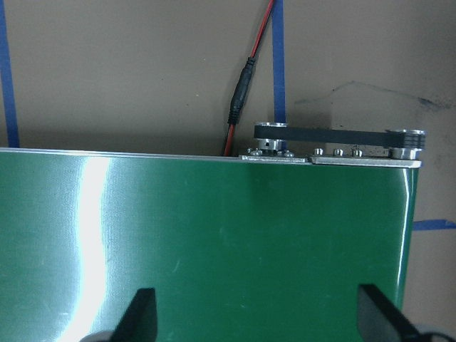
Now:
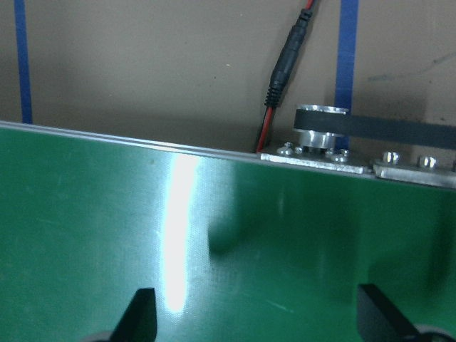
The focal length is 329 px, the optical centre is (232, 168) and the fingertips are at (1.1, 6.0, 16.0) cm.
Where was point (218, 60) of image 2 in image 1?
[189, 92]
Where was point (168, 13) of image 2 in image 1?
[146, 57]
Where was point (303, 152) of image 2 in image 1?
[262, 153]
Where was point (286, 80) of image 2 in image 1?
[241, 105]
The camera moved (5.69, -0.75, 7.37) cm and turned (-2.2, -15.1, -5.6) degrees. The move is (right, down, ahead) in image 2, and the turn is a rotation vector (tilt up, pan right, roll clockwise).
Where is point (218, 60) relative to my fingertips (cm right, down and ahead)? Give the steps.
Same point in image 1: (189, 92)
Lens distortion: small
Without the rotation = (189, 92) rotated by (2.2, 15.1, 5.6) degrees = (284, 79)
Disparity in x = 284 - 218 = 66 px
Pixels from centre = 284 - 232 = 52 px
Depth = (focal length * move right - pixels from centre * move ahead) / disparity = (329 * 5.69 - 52 * 7.37) / 66 = (1872.01 - 383.24) / 66 = 1488.77 / 66 = 22.6 cm
Right of the camera = (x - centre x) * depth / focal length = (218 - 232) * 22.6 / 329 = -1.0 cm
Down from the camera = (y - centre y) * depth / focal length = (60 - 168) * 22.6 / 329 = -7.4 cm
Offset = (right, down, depth) - fingertips = (-1.0, -7.4, 22.6) - (1.1, 6.0, 16.0) = (-2.1, -13.4, 6.6) cm
Between the fingers? no
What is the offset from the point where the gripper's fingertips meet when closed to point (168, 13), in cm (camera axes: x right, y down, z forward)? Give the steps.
Same point in image 1: (146, 57)
Lens distortion: small
Without the rotation = (146, 57) rotated by (2.2, 15.1, 5.6) degrees = (245, 43)
Disparity in x = 245 - 168 = 77 px
Pixels from centre = 245 - 232 = 13 px
Depth = (focal length * move right - pixels from centre * move ahead) / disparity = (329 * 5.69 - 13 * 7.37) / 77 = (1872.01 - 95.81) / 77 = 1776.2 / 77 = 23.1 cm
Right of the camera = (x - centre x) * depth / focal length = (168 - 232) * 23.1 / 329 = -4.5 cm
Down from the camera = (y - centre y) * depth / focal length = (13 - 168) * 23.1 / 329 = -10.9 cm
Offset = (right, down, depth) - fingertips = (-4.5, -10.9, 23.1) - (1.1, 6.0, 16.0) = (-5.6, -16.9, 7.1) cm
Between the fingers? no
